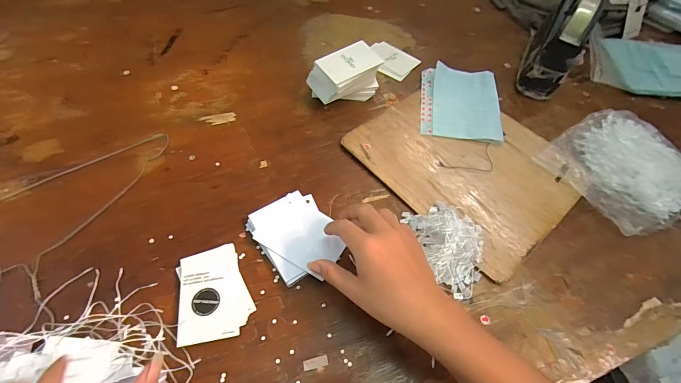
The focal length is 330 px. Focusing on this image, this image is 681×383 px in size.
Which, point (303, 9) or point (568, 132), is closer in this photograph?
point (568, 132)

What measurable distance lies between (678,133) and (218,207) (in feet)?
2.39

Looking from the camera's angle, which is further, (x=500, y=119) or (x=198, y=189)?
(x=500, y=119)

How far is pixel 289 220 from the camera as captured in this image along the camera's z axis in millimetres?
408

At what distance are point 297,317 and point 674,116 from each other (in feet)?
2.21

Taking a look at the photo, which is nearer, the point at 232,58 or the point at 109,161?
the point at 109,161

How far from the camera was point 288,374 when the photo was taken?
0.33 meters

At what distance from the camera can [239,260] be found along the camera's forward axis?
0.39 meters

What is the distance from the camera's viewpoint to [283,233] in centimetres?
39.7

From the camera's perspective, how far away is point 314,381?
0.33m

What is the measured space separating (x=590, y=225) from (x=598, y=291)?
8.9 cm

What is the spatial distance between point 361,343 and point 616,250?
0.34 metres

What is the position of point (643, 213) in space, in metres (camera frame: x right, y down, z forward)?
(0.399, 0.029, 0.435)

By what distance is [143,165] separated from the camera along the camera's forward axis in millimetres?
463

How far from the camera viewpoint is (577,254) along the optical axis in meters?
0.41

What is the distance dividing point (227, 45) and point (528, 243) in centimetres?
59.6

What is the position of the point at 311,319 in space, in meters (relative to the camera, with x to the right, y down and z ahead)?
(-0.032, 0.140, 0.359)

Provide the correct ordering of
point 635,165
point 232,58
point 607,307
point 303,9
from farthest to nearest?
1. point 303,9
2. point 232,58
3. point 635,165
4. point 607,307

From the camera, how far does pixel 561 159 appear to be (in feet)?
1.54

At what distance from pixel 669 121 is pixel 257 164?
670 mm

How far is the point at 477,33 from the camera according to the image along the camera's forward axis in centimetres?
65.7

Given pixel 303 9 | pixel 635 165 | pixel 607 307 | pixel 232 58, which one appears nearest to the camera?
pixel 607 307

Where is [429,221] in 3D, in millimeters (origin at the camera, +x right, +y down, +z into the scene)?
(108, 36, 400)
